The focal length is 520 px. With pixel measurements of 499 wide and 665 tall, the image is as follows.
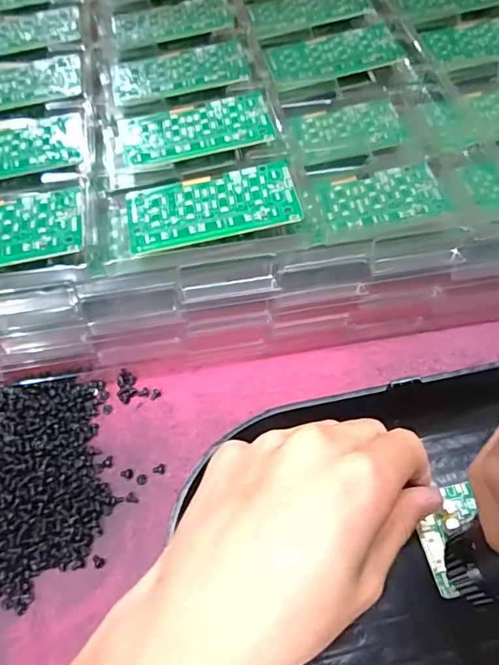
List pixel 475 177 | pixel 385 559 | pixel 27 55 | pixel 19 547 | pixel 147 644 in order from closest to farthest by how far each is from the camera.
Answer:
1. pixel 147 644
2. pixel 385 559
3. pixel 19 547
4. pixel 475 177
5. pixel 27 55

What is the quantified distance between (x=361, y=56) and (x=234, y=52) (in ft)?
0.300

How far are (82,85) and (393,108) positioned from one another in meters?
0.212

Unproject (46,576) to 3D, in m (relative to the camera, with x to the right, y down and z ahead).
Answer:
(-0.098, 0.118, 0.253)

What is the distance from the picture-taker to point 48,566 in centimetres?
25.4

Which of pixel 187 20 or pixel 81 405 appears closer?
pixel 81 405

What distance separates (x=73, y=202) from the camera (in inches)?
11.36

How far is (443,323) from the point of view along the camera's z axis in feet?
1.064

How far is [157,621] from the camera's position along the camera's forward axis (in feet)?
0.572

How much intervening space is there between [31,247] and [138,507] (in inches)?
5.75

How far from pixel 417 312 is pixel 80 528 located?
22.6 cm

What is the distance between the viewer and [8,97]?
0.349 meters

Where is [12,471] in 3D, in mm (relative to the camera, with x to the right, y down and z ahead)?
(-120, 70, 266)

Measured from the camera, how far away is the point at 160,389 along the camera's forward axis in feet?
1.002

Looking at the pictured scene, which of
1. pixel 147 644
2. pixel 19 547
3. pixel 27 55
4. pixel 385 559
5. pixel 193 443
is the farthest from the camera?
pixel 27 55

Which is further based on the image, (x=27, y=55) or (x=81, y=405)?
(x=27, y=55)

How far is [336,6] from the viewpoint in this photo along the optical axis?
41.4 centimetres

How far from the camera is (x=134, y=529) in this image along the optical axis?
0.266 metres

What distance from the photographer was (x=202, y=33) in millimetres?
391

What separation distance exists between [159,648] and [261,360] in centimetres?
17.3

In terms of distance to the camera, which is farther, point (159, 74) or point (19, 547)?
point (159, 74)

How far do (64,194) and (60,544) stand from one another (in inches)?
7.24

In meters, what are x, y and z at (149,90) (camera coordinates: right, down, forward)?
(-0.067, -0.164, 0.355)
